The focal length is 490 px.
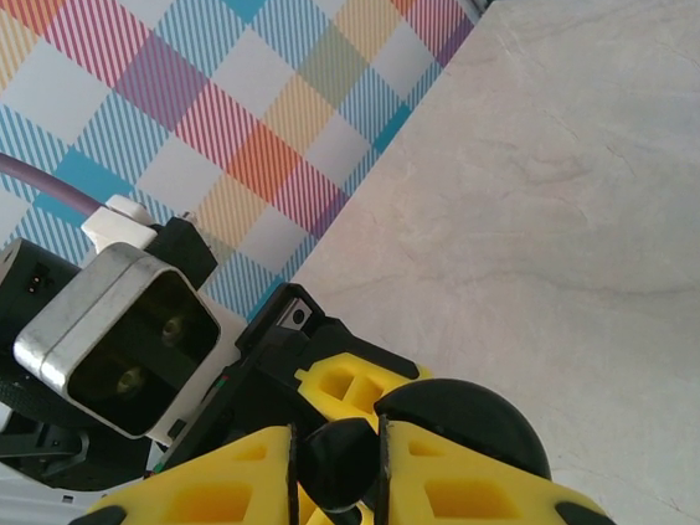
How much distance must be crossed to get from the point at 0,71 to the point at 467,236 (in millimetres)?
551

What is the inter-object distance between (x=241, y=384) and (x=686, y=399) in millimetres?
318

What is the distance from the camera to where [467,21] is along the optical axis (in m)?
0.810

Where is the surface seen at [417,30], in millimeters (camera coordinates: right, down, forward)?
(106, -364, 771)

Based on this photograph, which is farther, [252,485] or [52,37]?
[52,37]

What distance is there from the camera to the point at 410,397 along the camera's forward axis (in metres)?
0.128

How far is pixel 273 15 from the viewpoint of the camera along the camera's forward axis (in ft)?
2.147

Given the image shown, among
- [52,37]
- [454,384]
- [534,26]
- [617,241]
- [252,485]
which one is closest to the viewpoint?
[252,485]

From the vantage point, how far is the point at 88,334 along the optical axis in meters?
0.116

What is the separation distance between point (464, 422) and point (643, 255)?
0.357 metres

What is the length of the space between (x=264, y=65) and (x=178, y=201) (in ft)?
0.735

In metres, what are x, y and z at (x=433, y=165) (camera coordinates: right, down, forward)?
(0.108, -0.126, 0.640)

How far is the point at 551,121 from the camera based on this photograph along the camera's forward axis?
0.542m

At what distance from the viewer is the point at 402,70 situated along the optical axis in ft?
2.560

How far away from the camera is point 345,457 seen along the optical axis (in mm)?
83

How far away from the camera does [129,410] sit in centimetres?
13.2

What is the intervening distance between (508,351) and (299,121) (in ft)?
1.505

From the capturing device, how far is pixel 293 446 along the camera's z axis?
0.081m

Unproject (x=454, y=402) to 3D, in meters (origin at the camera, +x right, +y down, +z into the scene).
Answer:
(0.026, 0.035, 0.122)

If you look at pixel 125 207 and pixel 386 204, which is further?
pixel 386 204

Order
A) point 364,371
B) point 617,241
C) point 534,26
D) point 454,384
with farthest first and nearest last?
1. point 534,26
2. point 617,241
3. point 364,371
4. point 454,384

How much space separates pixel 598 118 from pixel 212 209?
19.57 inches

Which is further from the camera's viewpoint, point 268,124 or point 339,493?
point 268,124
